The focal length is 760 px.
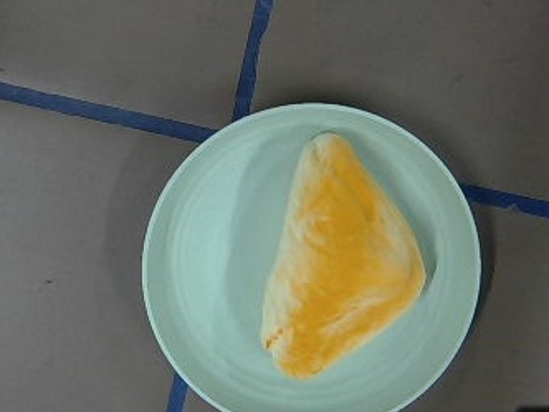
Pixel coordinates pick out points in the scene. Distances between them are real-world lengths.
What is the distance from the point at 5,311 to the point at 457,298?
27.8 cm

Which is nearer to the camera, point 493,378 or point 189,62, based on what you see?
point 189,62

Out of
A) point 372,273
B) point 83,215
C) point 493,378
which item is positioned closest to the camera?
point 372,273

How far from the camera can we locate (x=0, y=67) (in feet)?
1.467

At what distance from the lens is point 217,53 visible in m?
0.455

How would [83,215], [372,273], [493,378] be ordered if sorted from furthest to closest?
[493,378], [83,215], [372,273]

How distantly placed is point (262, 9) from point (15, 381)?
0.910 ft

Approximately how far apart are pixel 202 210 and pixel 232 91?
74mm

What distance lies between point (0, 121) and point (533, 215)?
33.2 centimetres

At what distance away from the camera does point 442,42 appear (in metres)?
0.463

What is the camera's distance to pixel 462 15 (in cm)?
46.1

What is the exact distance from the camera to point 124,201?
46.6 centimetres

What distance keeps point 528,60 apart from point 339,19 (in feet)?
0.385

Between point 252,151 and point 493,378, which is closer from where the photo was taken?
point 252,151

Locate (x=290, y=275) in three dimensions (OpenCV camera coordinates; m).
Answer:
(0.009, 0.039, 0.441)

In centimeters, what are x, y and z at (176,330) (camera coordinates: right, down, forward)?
(-6.0, 7.5, 46.8)

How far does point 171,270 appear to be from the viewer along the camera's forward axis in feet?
1.522

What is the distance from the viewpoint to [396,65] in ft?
1.521

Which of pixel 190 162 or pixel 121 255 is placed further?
pixel 121 255

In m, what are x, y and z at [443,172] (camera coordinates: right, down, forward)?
(0.099, -0.020, 0.455)

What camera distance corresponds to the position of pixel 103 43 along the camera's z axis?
449mm

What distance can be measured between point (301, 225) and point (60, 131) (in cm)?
15.7

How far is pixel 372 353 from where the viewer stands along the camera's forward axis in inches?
19.09
